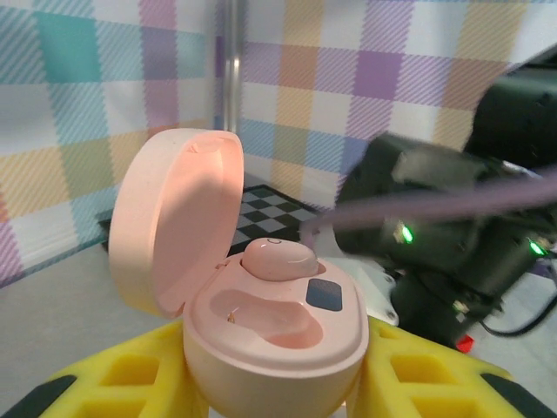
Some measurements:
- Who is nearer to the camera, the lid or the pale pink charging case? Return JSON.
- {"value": "pale pink charging case"}
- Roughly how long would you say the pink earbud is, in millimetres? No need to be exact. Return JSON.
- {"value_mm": 20}
